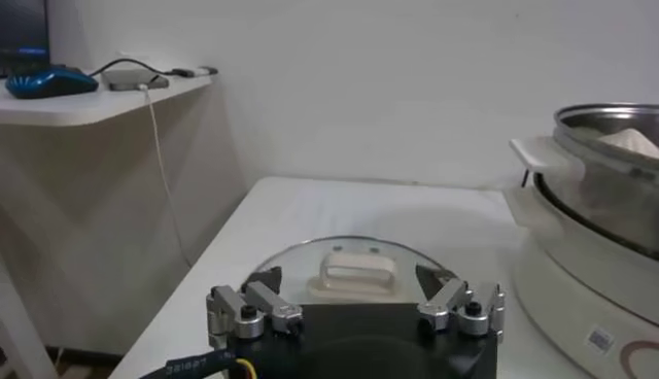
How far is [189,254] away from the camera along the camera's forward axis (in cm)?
88.4

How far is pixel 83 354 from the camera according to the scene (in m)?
1.11

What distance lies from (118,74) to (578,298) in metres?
0.65

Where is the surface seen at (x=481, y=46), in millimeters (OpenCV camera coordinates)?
(270, -264, 601)

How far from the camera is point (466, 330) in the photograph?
15.5 centimetres

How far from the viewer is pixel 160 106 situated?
2.384 feet

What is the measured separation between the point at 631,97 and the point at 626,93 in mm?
12

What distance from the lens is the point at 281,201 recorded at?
2.112 ft

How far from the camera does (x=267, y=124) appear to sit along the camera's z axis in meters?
0.71

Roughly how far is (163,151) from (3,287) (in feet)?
1.83

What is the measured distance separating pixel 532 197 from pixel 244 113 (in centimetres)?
55.5

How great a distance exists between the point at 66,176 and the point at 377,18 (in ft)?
2.67

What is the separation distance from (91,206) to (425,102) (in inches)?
33.20

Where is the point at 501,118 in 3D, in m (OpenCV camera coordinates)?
(0.329, -0.145, 0.646)

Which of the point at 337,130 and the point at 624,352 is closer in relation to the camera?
the point at 624,352

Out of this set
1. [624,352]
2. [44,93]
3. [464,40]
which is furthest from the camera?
[464,40]

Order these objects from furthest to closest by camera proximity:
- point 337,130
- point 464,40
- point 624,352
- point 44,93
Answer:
point 337,130 > point 464,40 > point 44,93 > point 624,352

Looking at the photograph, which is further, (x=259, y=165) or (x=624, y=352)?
(x=259, y=165)

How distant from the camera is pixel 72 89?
455 millimetres

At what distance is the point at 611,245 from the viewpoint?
27.4cm

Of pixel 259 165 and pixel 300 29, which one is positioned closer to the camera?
pixel 300 29

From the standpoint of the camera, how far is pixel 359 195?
0.67 metres

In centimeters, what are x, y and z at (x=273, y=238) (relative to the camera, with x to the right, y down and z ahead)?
(-8.8, 6.8, 53.3)
